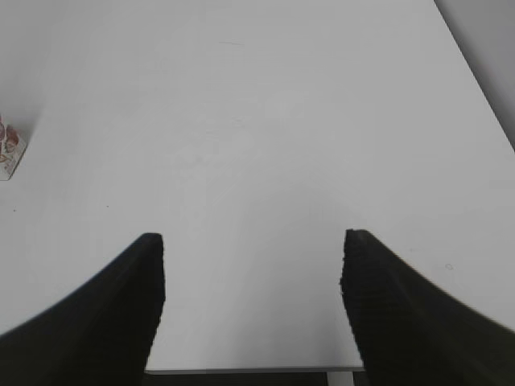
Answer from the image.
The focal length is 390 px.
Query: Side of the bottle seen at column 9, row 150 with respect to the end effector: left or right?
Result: left
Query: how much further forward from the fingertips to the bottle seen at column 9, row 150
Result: 304 millimeters
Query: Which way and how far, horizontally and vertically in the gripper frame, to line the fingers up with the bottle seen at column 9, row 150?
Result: left by 255 millimeters; down by 75 millimeters
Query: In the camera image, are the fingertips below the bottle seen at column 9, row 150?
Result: yes
